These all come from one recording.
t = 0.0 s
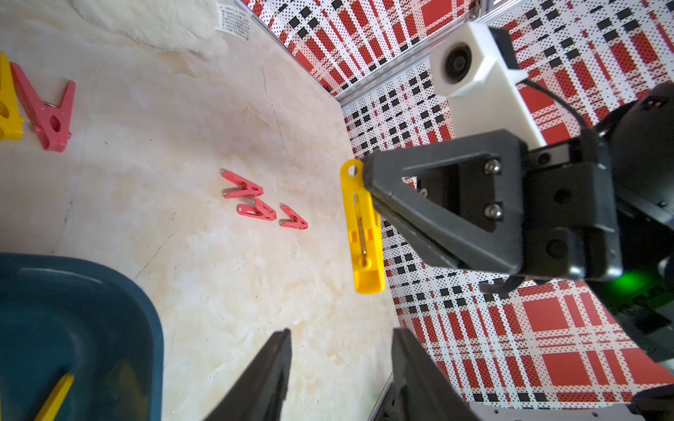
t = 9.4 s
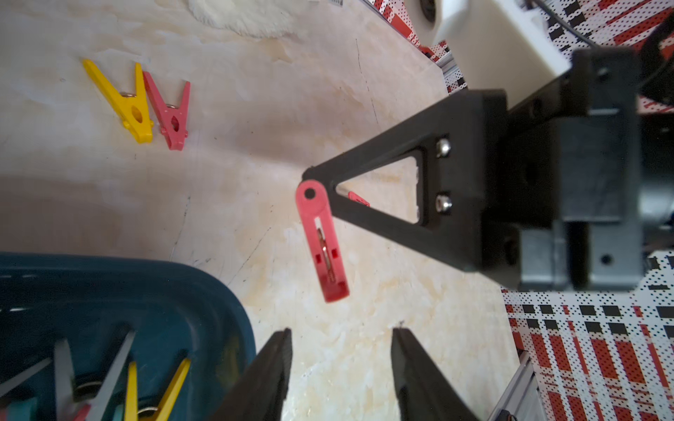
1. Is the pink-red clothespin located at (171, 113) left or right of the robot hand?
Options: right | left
left
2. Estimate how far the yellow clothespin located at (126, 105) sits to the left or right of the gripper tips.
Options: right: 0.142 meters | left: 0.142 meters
left: 0.142 meters
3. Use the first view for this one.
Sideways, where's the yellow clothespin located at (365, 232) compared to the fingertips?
right: 0.010 meters
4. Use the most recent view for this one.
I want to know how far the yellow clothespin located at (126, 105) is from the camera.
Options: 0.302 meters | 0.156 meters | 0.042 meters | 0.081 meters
0.156 meters
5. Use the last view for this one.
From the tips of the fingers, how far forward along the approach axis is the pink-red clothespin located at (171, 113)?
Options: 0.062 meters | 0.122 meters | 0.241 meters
0.122 meters
